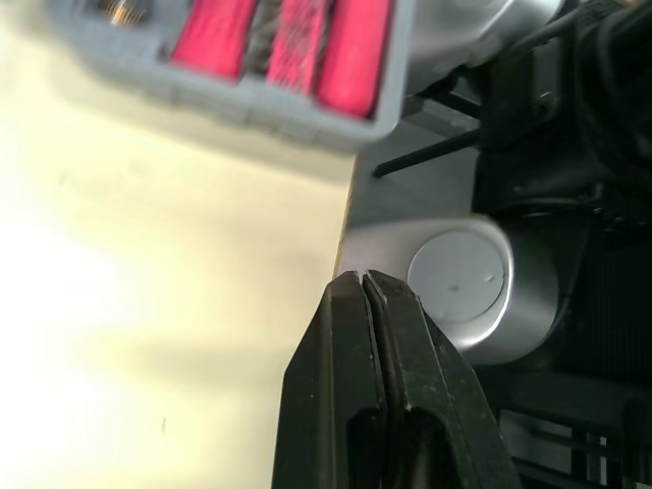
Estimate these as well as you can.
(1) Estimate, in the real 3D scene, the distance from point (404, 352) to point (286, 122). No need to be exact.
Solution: 10 centimetres.
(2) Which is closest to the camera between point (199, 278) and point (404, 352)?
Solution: Point (404, 352).
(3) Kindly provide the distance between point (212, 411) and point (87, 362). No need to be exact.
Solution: 4 centimetres.
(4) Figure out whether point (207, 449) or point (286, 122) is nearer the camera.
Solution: Point (207, 449).
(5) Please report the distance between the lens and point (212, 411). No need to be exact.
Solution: 12 centimetres.
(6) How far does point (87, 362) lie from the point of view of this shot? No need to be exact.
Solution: 12 centimetres.
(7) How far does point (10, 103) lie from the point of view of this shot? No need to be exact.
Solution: 12 centimetres.
